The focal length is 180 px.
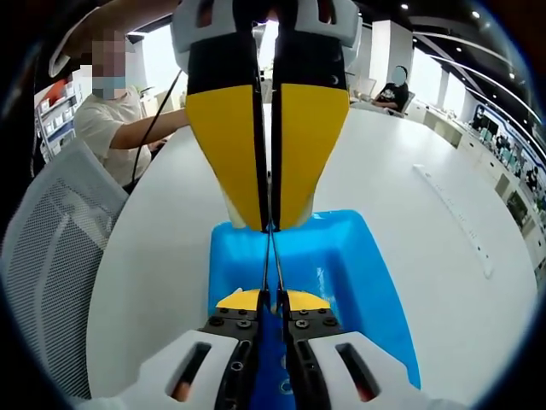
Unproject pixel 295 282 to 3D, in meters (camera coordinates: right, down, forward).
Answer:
(0.018, 0.065, 0.150)

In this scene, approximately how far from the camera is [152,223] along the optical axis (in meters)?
0.200

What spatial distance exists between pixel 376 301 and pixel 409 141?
21.37 inches

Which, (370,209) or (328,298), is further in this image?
(370,209)

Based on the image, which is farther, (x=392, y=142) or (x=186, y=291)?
(x=392, y=142)

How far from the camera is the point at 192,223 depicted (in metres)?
0.201

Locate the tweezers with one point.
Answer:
[278,261]

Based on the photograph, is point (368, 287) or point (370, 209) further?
point (370, 209)

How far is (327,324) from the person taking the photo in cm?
6.5

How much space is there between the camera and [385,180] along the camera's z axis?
0.867 feet

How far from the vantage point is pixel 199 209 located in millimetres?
218

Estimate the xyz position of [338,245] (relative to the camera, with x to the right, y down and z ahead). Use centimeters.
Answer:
(6.0, 3.5, 16.2)

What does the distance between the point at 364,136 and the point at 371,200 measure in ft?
0.852

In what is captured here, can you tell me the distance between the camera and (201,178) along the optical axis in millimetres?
266

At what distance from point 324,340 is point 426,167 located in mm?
451

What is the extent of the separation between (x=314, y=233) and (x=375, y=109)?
2179 mm

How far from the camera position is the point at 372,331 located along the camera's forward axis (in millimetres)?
102

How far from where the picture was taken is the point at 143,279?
0.476ft
